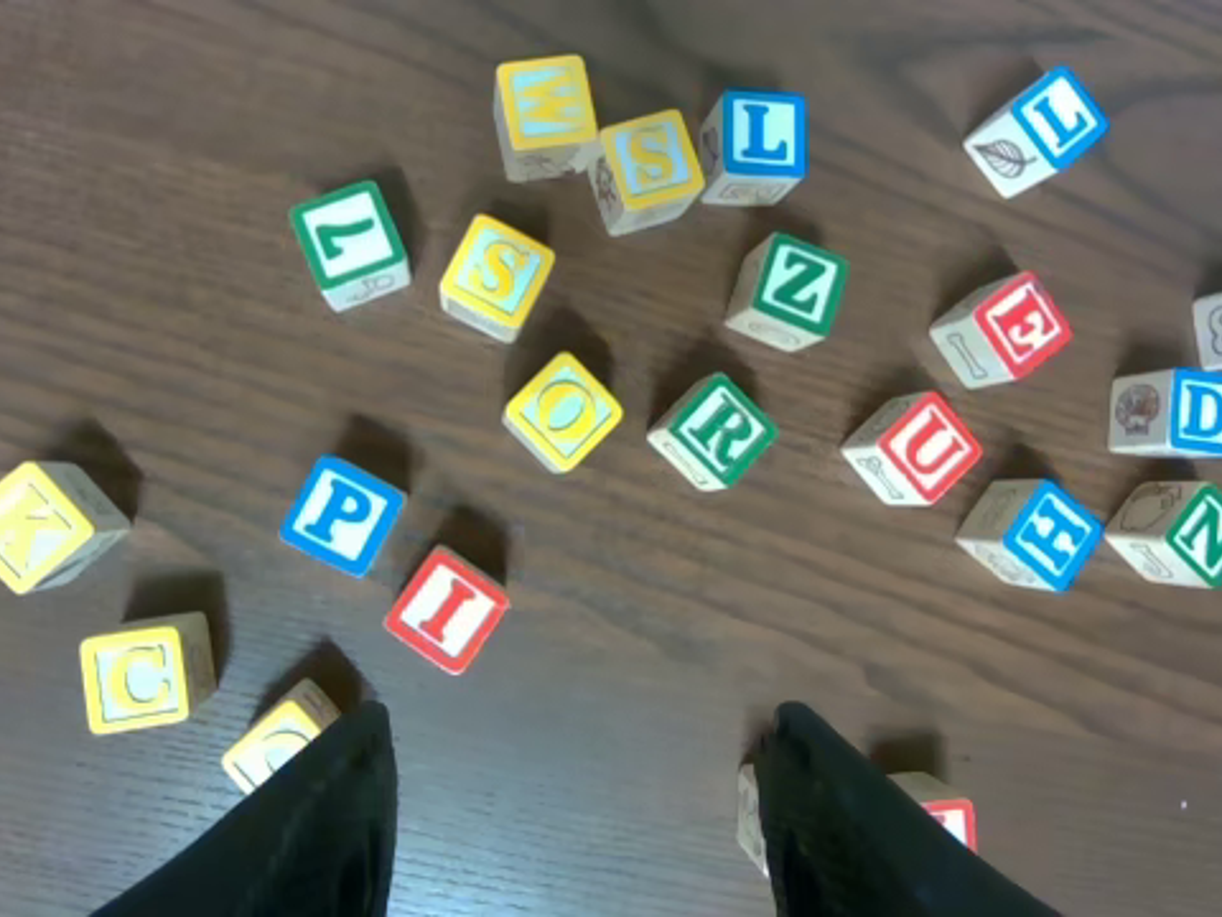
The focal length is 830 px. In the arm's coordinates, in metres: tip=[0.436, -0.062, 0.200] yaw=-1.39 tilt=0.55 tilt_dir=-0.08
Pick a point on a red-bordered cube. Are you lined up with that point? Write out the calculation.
Red-bordered cube: at (449, 610)
Going straight down, the gripper lands at: (484, 602)
Gap right in the picture ≈ -0.012 m
Gap up in the picture ≈ -0.003 m
Picture right, in the arm's axes = (cos(yaw), sin(yaw)) = (cos(-1.39), sin(-1.39)) = (0.180, -0.984)
Picture up, in the arm's axes = (-sin(yaw), cos(yaw)) = (0.984, 0.180)
Move = gap right × picture right + gap up × picture up = -0.012 × (0.180, -0.984) + (-0.003) × (0.984, 0.180) = (-0.005, 0.011) m
Goal = tip + move = (0.436, -0.062) + (-0.005, 0.011) = (0.431, -0.051) m
Distance to move = √((-0.005)² + 0.011²) = 0.012 m
Lined up (within 0.02 m)? 0.012 < 0.02, so yes
